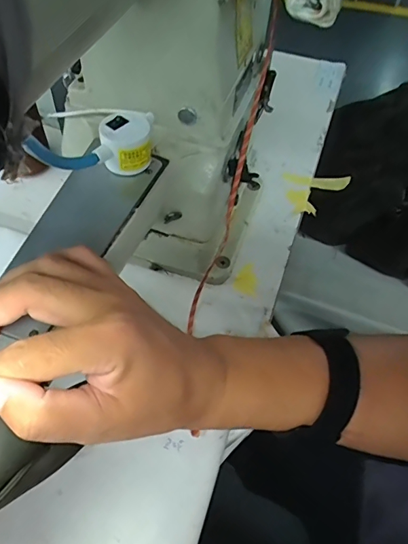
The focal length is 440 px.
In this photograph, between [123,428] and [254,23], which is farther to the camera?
[254,23]

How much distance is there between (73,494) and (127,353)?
0.18 meters

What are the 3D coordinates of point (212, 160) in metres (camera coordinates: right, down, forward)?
(0.007, -0.089, 0.351)

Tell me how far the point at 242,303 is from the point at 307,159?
0.831ft

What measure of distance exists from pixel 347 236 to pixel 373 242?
4.6 centimetres

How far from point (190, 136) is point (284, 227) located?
0.20 m

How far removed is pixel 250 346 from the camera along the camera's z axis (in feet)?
0.95

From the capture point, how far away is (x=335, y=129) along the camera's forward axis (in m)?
0.69

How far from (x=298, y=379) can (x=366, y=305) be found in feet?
1.52

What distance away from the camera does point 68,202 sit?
31.1 cm

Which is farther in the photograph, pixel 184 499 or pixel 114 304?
pixel 184 499

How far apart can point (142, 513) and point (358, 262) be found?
539mm

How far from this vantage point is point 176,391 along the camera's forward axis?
0.24 m

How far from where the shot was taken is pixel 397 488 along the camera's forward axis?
1.509 ft

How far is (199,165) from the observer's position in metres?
0.35

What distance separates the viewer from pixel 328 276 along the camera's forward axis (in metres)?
0.69

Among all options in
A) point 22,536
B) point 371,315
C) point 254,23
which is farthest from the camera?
point 371,315

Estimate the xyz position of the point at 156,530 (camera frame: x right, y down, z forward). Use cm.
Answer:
(-3.4, 18.3, 31.9)

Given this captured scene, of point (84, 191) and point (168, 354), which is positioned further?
point (84, 191)

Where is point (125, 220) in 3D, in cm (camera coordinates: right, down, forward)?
(-5.4, -3.6, 30.6)

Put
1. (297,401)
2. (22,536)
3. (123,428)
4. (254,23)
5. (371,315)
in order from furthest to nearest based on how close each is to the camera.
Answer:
1. (371,315)
2. (254,23)
3. (22,536)
4. (297,401)
5. (123,428)

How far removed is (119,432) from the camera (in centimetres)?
22.7

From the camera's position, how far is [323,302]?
691 mm
